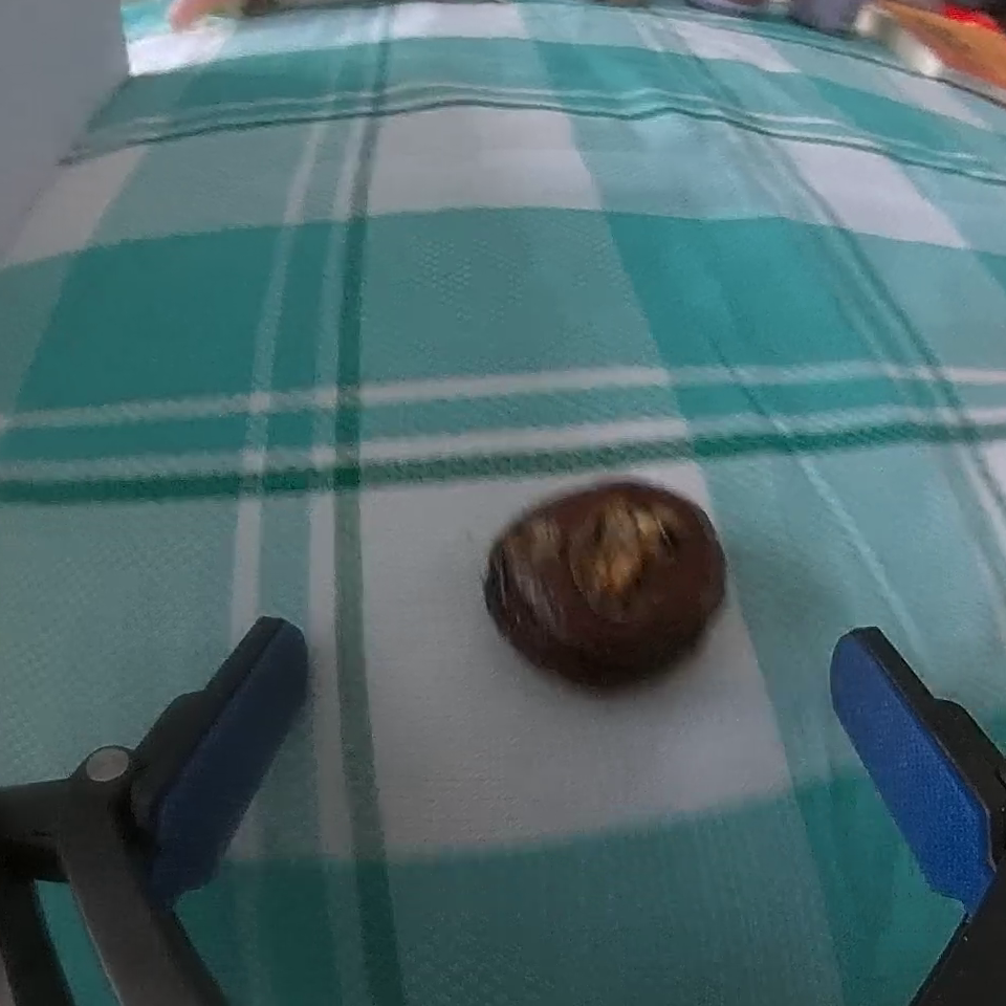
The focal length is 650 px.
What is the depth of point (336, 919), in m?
0.083
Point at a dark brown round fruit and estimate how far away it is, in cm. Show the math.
Pixel: (606, 582)
Opposite edges: (496, 623), (721, 548)
Span in pixels = sqrt((721 - 496)^2 + (623 - 548)^2) = 237 px
Actual span: about 4.2 cm
Distance from the camera = focal length * actual span / span in pixels = 650 * 4.2 / 237 = 11.5 cm
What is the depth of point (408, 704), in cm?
10.8
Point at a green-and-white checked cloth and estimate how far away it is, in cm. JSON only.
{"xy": [469, 341], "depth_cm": 16.1}
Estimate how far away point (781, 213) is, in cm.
22.0
